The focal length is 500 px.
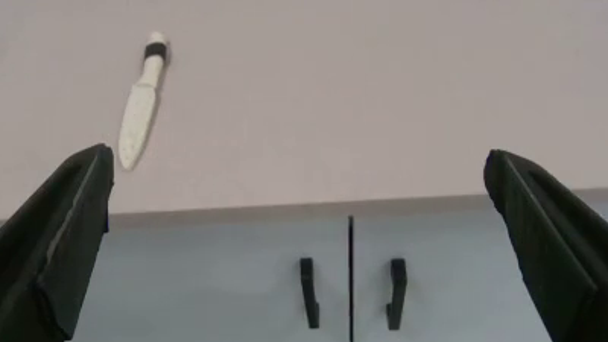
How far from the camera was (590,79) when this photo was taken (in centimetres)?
46.5

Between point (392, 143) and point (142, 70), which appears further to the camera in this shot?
point (142, 70)

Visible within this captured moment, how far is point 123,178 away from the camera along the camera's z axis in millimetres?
423

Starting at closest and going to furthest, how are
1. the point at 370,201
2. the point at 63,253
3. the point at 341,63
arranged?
1. the point at 63,253
2. the point at 370,201
3. the point at 341,63

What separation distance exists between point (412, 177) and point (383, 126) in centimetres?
6.3

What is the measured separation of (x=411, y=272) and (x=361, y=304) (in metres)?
0.077

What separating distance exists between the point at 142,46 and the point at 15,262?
526mm

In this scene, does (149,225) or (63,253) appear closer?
(63,253)

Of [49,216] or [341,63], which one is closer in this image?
[49,216]

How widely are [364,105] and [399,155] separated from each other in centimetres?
7.1

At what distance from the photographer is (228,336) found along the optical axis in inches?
23.12

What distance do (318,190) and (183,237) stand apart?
0.437 feet

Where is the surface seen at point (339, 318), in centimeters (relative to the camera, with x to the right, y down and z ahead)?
(3.7, 16.2, 54.9)

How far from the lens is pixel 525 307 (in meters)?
0.529

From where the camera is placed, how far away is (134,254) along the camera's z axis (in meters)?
0.455

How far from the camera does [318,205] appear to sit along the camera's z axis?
39.3cm

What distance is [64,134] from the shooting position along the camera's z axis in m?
0.465

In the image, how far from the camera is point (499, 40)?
519 mm

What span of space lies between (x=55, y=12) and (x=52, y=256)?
663mm

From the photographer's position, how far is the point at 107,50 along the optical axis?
56.4 cm

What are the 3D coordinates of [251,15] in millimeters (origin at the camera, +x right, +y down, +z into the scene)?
(-64, -185, 595)

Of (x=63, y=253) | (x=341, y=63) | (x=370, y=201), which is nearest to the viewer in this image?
(x=63, y=253)

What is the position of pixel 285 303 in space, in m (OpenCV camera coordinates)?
(-0.022, 0.141, 0.529)
